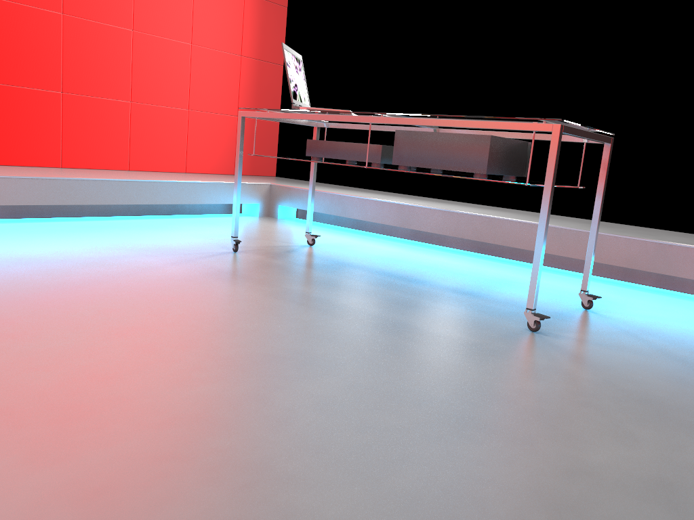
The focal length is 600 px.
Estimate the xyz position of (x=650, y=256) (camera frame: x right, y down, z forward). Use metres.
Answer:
(1.45, -0.02, 2.87)

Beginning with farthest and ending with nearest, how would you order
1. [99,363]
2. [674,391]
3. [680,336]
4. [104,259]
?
[104,259]
[680,336]
[674,391]
[99,363]

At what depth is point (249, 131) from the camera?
208 inches

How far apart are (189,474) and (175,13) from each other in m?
4.32

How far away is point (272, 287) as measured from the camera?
2.28 metres

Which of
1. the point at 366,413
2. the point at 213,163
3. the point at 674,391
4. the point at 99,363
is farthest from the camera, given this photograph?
the point at 213,163

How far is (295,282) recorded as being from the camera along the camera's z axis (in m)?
2.40

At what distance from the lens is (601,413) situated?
136 centimetres

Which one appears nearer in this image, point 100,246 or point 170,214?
point 100,246

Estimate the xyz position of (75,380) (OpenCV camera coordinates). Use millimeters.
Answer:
(-574, 256, 1272)

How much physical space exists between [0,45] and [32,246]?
1.79m

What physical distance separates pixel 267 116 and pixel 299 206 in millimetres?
1634

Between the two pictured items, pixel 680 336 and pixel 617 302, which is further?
pixel 617 302

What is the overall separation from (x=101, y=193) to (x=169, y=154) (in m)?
1.28

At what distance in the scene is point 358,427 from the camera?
118cm

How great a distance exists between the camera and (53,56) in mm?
3918

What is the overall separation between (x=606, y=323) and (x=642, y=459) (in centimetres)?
112

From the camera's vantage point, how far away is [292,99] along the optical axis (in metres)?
2.66

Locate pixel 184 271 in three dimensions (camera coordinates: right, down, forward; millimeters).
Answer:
(-653, 45, 2419)

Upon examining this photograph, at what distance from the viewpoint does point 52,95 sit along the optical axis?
396 centimetres

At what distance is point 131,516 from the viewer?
33.0 inches

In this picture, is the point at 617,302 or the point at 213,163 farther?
the point at 213,163

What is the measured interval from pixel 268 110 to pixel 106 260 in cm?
96
